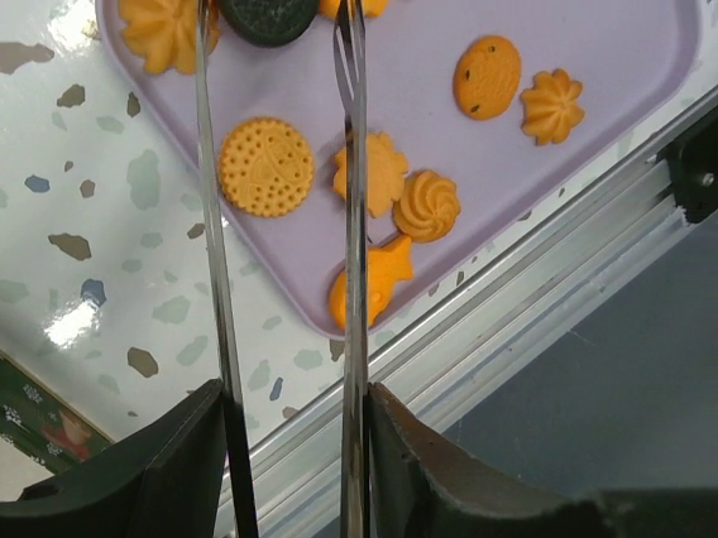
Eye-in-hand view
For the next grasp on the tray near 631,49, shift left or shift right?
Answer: right
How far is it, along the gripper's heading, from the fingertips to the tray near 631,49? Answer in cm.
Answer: around 23.9 cm
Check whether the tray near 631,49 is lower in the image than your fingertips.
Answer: no
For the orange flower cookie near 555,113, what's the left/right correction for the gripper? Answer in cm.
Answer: right by 14.6 cm
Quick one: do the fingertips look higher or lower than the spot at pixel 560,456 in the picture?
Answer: higher
